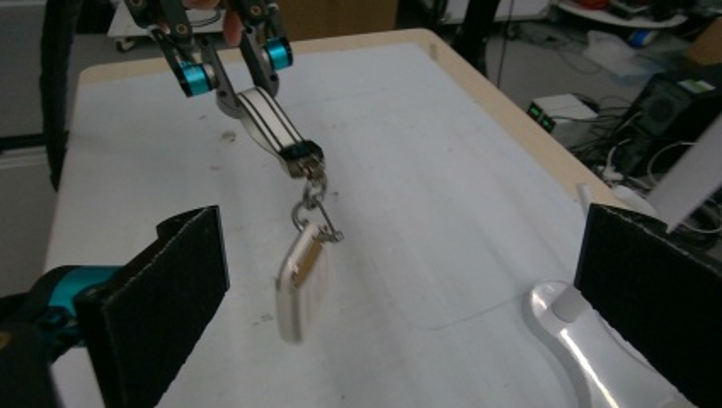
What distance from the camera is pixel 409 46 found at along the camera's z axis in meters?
0.64

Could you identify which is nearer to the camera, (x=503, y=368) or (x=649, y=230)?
(x=649, y=230)

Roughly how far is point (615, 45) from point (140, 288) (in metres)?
3.08

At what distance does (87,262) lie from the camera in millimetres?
310

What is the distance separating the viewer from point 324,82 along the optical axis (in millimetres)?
535

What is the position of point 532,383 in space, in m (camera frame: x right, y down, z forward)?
(0.125, 0.131, 0.267)

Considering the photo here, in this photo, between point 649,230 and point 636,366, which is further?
point 636,366

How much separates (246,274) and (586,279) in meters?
0.27

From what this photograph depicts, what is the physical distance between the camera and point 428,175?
41.3cm

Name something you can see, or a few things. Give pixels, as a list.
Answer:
- pale rectangular tag (302, 284)
- short chain (314, 203)

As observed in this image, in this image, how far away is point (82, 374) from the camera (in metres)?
0.25

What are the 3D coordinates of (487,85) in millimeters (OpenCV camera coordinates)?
(203, -188, 589)

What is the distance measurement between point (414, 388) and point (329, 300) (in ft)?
0.30

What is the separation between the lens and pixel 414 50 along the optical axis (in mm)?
627

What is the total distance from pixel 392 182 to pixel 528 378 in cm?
22.0

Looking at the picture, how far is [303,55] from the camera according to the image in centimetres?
58.8

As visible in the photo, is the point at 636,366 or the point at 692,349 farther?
the point at 636,366

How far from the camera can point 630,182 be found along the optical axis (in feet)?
4.43
